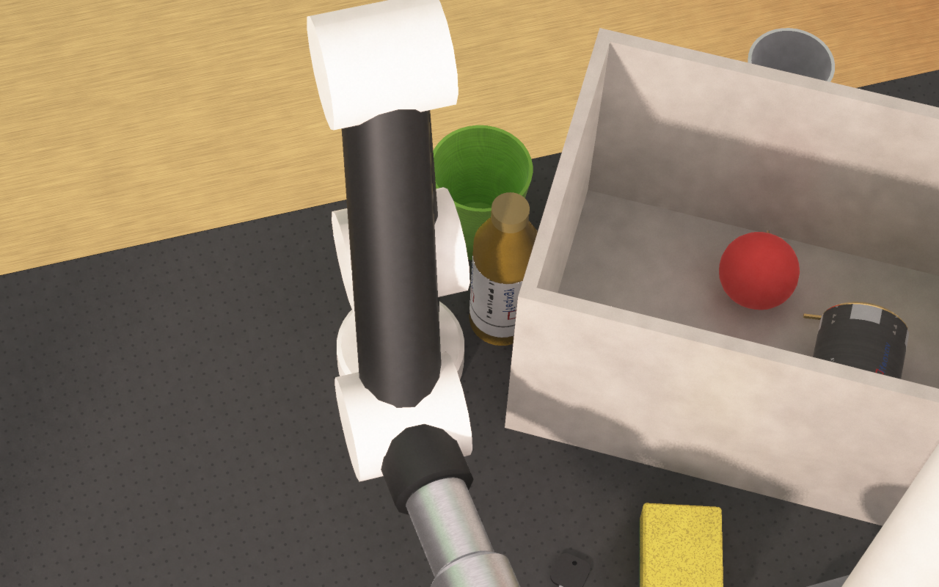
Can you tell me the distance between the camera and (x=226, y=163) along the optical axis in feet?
8.827

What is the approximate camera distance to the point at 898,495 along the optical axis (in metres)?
1.511

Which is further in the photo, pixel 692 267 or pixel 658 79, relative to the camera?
pixel 692 267

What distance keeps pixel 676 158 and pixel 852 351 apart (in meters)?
0.227

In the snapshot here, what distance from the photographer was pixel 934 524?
1.158 meters

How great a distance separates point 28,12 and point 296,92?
42.3 centimetres

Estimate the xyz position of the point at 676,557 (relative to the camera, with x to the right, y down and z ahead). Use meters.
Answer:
(0.164, 0.209, 1.510)

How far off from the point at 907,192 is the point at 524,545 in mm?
434

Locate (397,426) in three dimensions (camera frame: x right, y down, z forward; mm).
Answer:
(-54, 100, 1432)

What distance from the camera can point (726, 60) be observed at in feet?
4.994

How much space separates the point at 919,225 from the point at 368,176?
1.752 feet

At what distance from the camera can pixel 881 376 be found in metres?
1.383

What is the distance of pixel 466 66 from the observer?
278.8 centimetres

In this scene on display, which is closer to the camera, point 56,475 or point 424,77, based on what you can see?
point 424,77

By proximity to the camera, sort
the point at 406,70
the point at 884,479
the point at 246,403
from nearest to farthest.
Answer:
the point at 406,70 < the point at 884,479 < the point at 246,403

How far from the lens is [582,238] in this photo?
1690mm

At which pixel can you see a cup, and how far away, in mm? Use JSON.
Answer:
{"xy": [480, 172], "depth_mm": 1673}

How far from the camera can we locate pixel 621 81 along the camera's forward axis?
1568 millimetres
